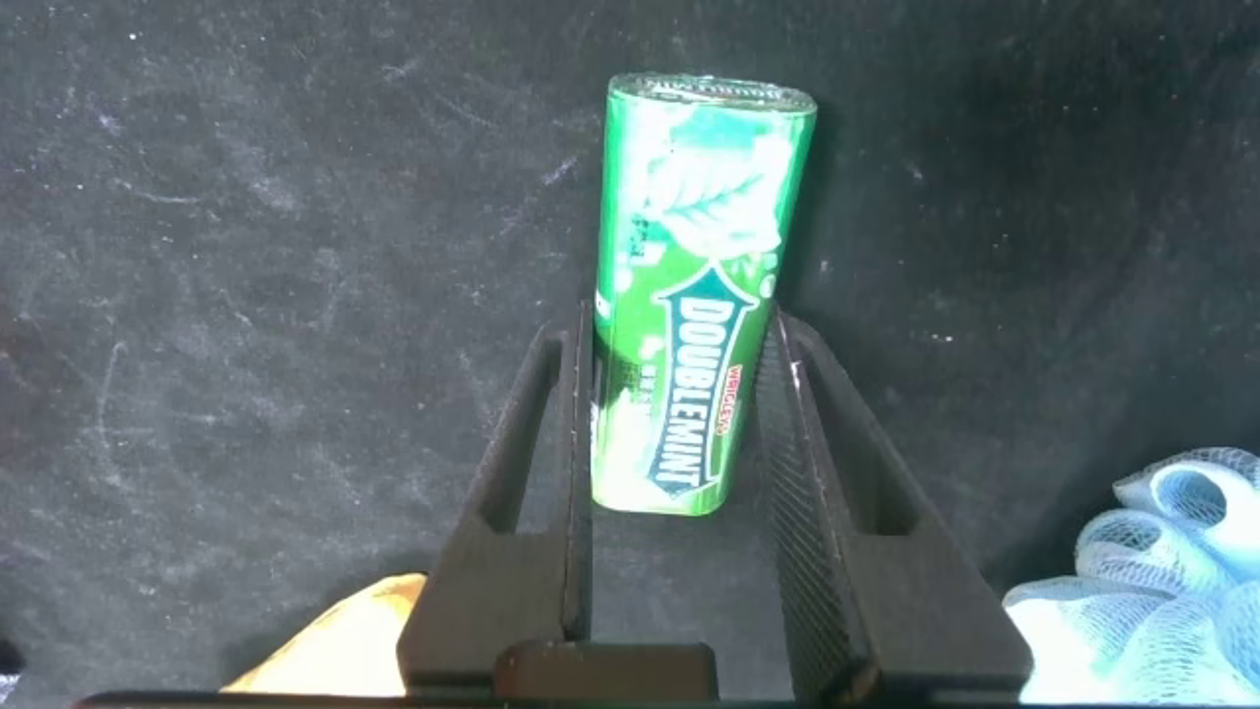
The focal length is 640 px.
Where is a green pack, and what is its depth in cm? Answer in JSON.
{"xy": [705, 146], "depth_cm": 9.3}
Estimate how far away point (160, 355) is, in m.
0.134
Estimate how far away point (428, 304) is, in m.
0.125
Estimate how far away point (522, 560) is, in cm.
7.7
